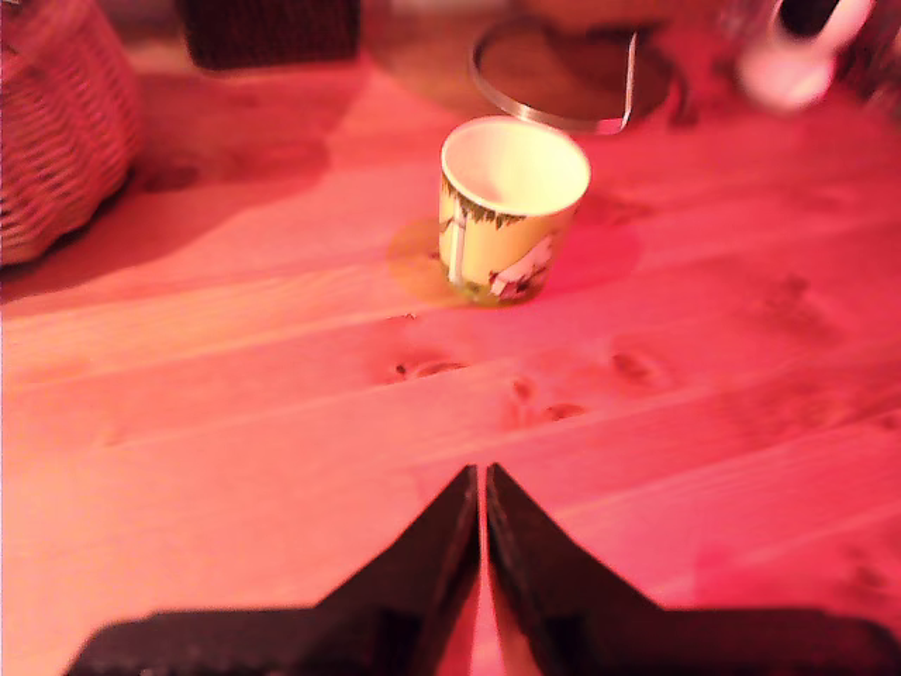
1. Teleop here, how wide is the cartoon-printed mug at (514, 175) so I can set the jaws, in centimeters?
~7cm.
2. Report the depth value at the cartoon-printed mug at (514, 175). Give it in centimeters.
~39cm.
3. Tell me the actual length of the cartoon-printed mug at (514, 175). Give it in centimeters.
~11cm.
